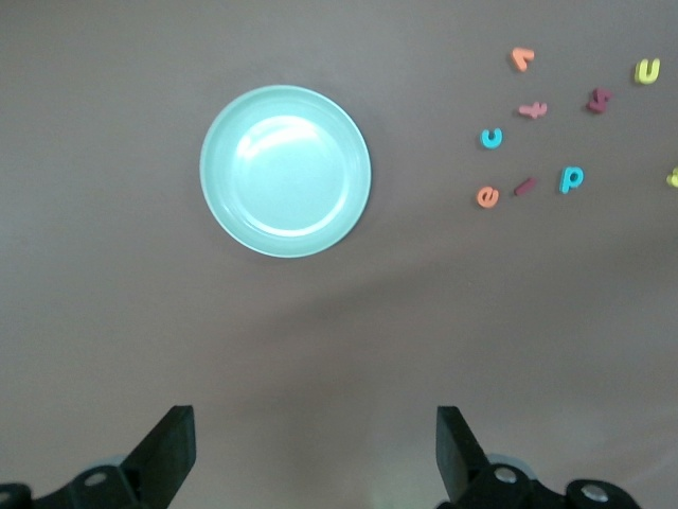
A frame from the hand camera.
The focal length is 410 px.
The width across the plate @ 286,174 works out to 197 mm.
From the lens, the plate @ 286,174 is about 498 mm away.
